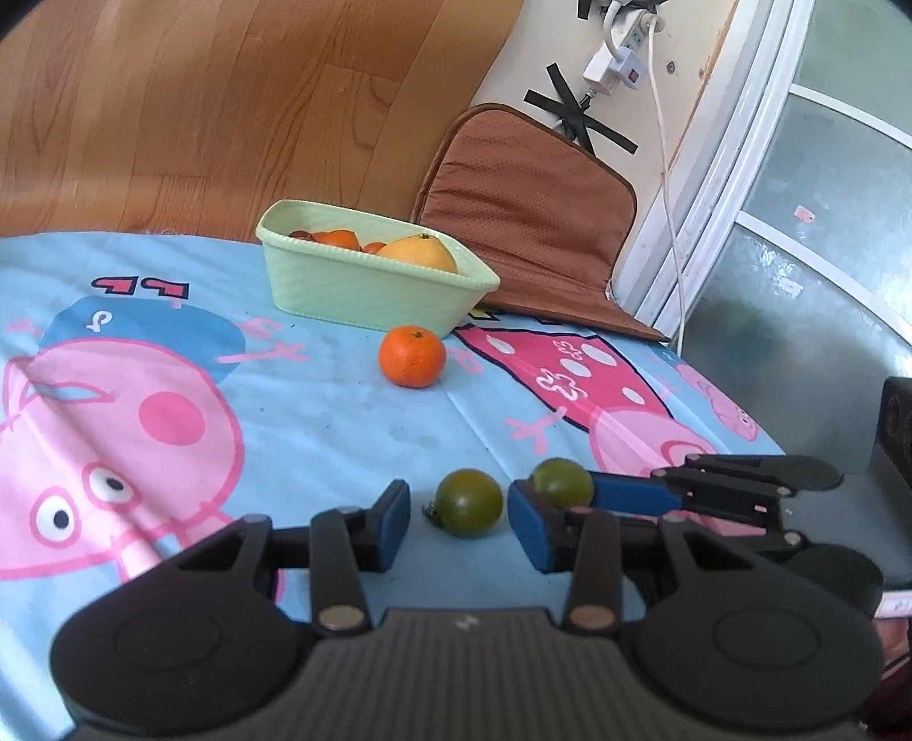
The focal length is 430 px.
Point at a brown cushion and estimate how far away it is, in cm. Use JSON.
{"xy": [527, 199], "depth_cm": 53.2}
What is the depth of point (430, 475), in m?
0.191
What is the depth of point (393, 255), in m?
0.291
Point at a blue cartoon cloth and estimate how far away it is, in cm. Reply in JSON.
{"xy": [166, 404], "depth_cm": 15.8}
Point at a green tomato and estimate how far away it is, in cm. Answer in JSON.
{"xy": [467, 505], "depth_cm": 15.9}
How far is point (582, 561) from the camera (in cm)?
8.0
